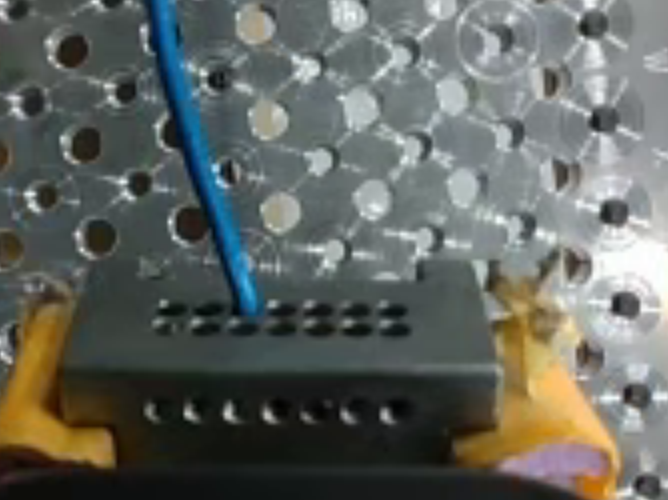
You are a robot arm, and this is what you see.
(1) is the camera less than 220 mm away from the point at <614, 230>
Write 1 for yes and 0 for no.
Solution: 0
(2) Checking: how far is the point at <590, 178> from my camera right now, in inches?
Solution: 10.9 in
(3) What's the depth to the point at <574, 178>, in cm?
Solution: 27.7 cm
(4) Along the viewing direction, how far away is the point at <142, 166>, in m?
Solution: 0.267 m
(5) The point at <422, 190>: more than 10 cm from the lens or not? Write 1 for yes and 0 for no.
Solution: 1
